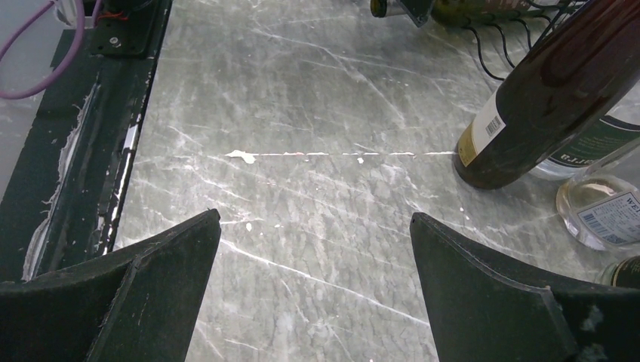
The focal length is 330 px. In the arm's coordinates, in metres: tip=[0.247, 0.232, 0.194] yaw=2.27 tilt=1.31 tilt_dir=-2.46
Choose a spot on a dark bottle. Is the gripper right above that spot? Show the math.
Dark bottle: at (574, 75)
Spot straight below the gripper: (312, 279)
Gap right in the image ≈ 0.174 m
Gap up in the image ≈ 0.110 m
Image right, in the arm's axes = (cos(yaw), sin(yaw)) = (cos(2.27), sin(2.27)) = (-0.644, 0.765)
Image up, in the arm's axes = (-sin(yaw), cos(yaw)) = (-0.765, -0.644)
Move = gap right × image right + gap up × image up = 0.174 × (-0.644, 0.765) + 0.110 × (-0.765, -0.644) = (-0.196, 0.062) m
Target = tip + move = (0.247, 0.232) + (-0.196, 0.062) = (0.051, 0.294) m
Length of the move = √((-0.196)² + 0.062²) = 0.206 m
Lined up (within 0.02 m)? 0.206 ≥ 0.02, so no
